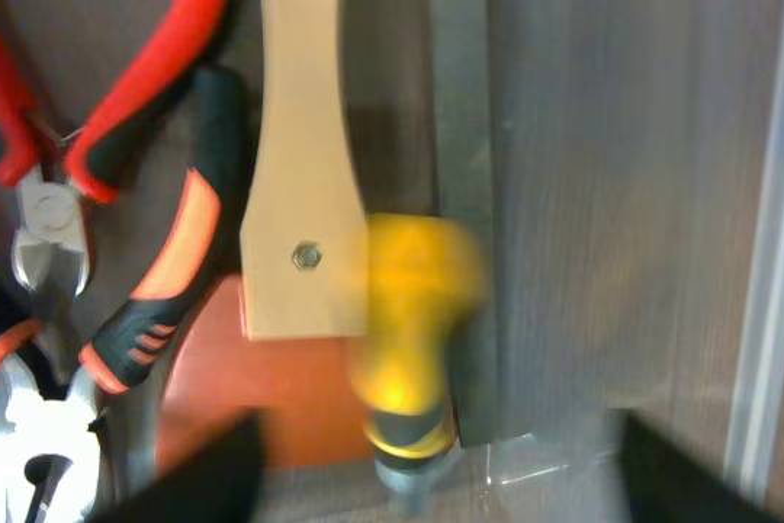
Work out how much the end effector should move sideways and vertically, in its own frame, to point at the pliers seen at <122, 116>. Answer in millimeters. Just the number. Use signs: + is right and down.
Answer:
[-78, -56]
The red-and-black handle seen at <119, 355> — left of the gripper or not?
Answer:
yep
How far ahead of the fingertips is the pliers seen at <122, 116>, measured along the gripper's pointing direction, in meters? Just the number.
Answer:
0.046
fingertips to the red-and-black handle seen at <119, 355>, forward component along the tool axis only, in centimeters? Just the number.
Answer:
3.1
